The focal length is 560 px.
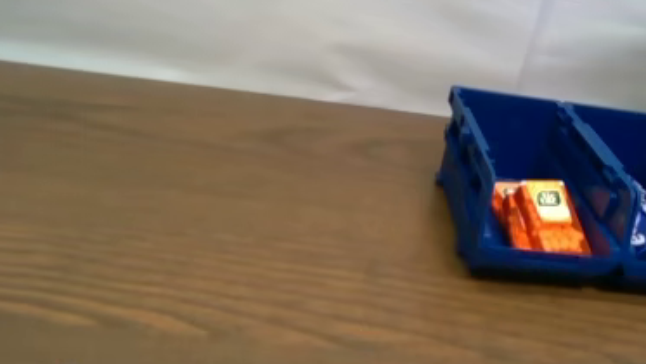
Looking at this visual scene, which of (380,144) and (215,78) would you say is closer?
(380,144)

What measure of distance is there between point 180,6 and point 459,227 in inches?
14.31

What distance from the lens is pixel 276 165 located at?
0.492 meters

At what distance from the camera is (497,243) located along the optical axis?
0.411 meters

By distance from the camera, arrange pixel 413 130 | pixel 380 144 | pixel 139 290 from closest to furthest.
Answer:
pixel 139 290 → pixel 380 144 → pixel 413 130

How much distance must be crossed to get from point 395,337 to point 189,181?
21.5 cm

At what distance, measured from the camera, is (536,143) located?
0.487 meters

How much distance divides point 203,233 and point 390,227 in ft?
0.457

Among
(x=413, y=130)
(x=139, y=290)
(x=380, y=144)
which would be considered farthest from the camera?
(x=413, y=130)

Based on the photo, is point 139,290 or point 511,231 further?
point 511,231

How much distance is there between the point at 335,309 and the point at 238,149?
0.212 meters

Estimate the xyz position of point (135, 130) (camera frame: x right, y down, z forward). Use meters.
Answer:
(-0.168, -0.046, 0.516)

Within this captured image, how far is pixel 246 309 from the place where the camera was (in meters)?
0.340

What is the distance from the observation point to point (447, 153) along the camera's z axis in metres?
0.471

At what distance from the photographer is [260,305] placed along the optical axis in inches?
13.53

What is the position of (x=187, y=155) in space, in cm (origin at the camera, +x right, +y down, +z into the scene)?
(-11.6, -2.3, 49.0)

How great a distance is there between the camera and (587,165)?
0.405 metres

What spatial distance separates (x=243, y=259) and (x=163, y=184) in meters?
0.110

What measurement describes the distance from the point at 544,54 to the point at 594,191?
237mm

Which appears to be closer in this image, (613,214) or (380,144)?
(613,214)

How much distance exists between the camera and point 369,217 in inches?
17.24

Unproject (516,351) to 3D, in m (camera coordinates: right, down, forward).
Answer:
(0.118, 0.103, 0.333)

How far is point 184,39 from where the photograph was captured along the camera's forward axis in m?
0.597
